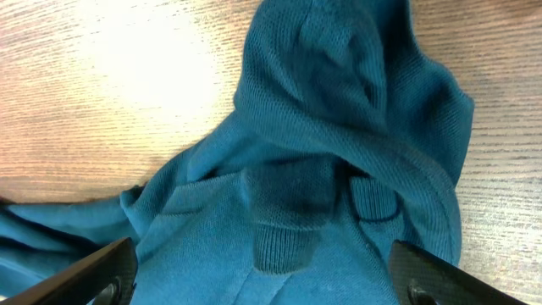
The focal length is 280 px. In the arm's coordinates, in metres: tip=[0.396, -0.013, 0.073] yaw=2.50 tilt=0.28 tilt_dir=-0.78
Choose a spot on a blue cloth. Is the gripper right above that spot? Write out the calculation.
Blue cloth: at (264, 223)
Going straight down, the gripper lands at: (291, 195)
Gap right in the image: about -0.009 m
Gap up in the image: about -0.011 m
Image right, in the arm's axes = (cos(yaw), sin(yaw)) = (cos(2.50), sin(2.50)) = (-0.801, 0.598)
Image up, in the arm's axes = (-sin(yaw), cos(yaw)) = (-0.598, -0.801)
Move = gap right * image right + gap up * image up = -0.009 * (-0.801, 0.598) + (-0.011) * (-0.598, -0.801) = (0.014, 0.003) m
New position = tip + move = (0.396, -0.013) + (0.014, 0.003) = (0.410, -0.010) m
Distance to move = sqrt(0.014^2 + 0.003^2) = 0.014 m
Lined up (within 0.02 m)? 0.014 < 0.02, so yes
